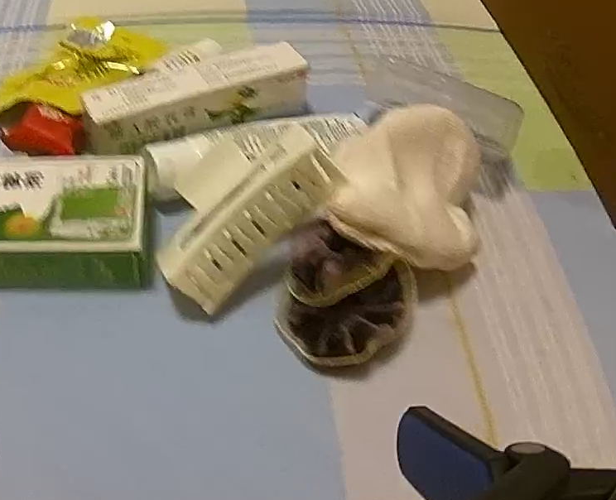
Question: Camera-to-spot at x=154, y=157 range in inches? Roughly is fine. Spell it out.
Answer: eleven inches

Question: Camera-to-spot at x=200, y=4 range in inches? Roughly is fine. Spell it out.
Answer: sixteen inches

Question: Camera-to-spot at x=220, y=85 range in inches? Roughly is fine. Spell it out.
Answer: twelve inches

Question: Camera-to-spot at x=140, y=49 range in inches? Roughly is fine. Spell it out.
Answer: fourteen inches

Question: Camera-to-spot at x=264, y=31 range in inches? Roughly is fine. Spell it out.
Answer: sixteen inches

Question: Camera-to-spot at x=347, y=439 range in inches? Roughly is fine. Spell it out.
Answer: ten inches

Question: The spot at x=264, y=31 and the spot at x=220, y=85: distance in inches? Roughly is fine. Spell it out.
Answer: five inches

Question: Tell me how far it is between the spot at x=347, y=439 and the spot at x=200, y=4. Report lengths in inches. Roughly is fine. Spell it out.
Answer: thirteen inches

